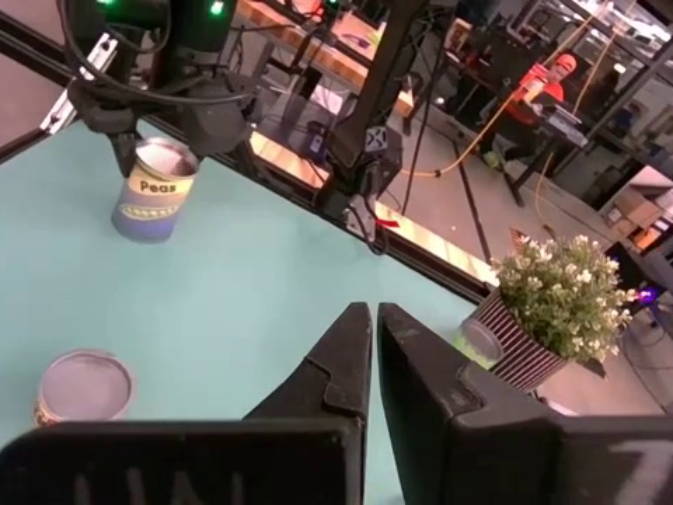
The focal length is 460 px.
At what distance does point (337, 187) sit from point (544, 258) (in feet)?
1.015

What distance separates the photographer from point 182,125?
41.3 cm

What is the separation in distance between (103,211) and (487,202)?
11.158ft

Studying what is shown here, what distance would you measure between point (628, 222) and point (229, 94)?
5.002 meters

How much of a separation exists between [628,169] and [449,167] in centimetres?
207.2

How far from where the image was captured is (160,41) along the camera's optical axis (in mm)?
379

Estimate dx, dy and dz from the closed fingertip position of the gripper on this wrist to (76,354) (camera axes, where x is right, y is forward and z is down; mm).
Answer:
(-214, 249, 61)

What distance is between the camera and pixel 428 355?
78 millimetres

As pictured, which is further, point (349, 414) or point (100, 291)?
point (100, 291)

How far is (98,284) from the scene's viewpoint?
0.448 metres

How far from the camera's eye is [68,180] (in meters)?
0.521

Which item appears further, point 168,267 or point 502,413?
point 168,267

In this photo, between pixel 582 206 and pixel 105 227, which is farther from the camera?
pixel 582 206

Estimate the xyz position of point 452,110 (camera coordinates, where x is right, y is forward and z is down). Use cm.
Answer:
(96.4, 382.6, -118.6)

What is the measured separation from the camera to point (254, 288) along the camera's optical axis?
55.2cm

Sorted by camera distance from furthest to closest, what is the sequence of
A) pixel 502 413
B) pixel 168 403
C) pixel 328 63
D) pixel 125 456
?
pixel 328 63, pixel 168 403, pixel 502 413, pixel 125 456

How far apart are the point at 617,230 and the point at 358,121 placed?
476.4 centimetres

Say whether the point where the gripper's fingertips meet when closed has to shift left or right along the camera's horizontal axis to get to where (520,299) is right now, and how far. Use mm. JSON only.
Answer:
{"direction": "right", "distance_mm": 221}

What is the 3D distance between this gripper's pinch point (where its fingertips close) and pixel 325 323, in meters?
0.471

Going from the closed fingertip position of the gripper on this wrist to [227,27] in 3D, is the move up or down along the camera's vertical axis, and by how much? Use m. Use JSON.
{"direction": "up", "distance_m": 0.209}

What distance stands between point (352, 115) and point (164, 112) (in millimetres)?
290

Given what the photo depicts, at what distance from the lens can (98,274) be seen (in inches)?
17.95

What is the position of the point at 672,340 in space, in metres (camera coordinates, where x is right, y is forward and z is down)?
(2.250, 3.040, 0.587)

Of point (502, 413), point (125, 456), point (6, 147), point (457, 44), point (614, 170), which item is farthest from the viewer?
point (614, 170)

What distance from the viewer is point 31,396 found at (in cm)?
34.8

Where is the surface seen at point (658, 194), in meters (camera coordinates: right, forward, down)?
(3.111, 4.389, -0.563)

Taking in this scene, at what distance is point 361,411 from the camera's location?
0.207 feet
